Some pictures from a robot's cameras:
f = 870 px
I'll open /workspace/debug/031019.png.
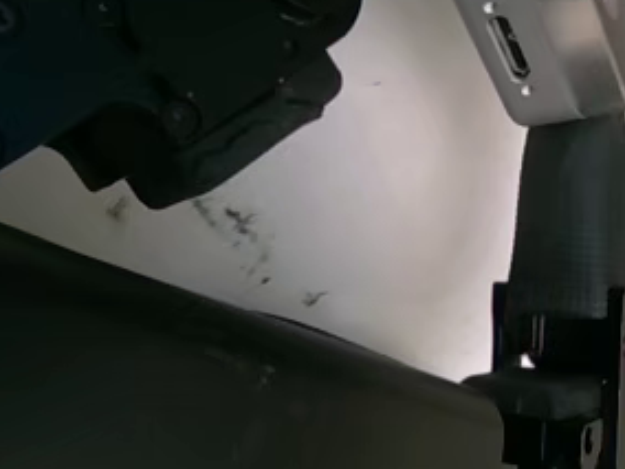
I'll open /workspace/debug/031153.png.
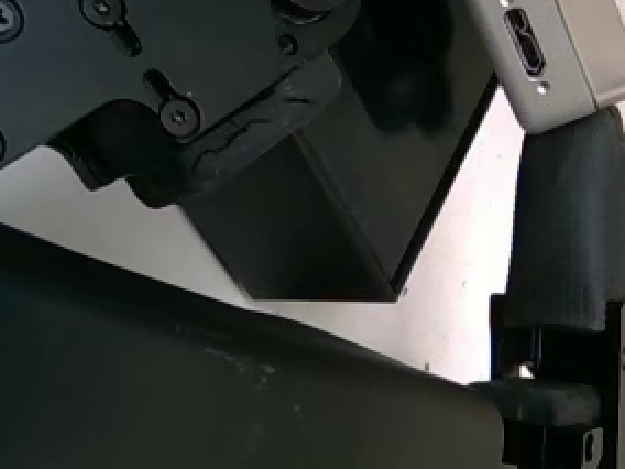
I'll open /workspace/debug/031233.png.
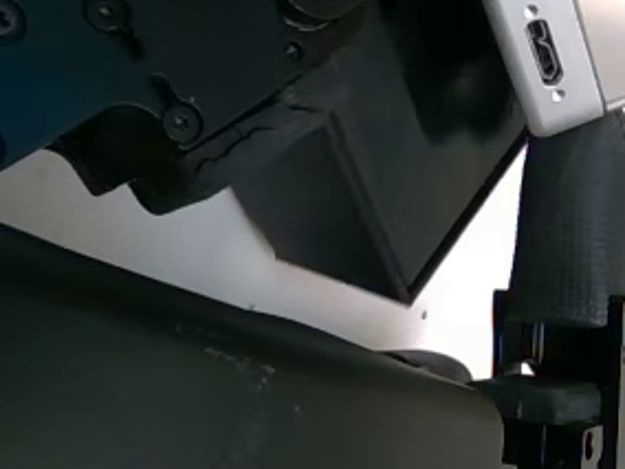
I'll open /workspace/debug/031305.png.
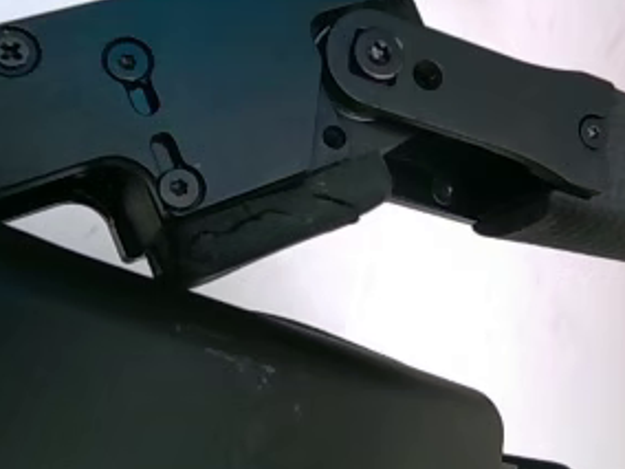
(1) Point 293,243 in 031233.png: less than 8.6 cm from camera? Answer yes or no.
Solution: no
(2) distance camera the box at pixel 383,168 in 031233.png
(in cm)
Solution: 16.1
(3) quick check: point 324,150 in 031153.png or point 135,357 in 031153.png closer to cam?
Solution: point 135,357 in 031153.png
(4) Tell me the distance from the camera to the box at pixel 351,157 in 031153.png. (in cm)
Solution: 15.9
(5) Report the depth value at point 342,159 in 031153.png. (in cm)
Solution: 15.6
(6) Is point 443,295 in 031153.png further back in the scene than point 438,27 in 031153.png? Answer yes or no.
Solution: yes
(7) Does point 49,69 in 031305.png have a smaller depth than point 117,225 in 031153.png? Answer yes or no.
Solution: yes
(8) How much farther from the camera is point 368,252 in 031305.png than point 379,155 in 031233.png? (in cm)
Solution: 17.5
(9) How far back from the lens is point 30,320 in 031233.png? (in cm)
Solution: 6.0
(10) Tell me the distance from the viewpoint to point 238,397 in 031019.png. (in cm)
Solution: 6.9
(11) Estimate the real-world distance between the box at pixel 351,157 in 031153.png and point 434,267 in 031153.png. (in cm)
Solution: 10.7
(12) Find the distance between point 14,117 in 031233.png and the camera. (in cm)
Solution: 7.4
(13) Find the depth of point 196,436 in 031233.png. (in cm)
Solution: 6.8
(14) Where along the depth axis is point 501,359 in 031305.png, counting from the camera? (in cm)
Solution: 44.1
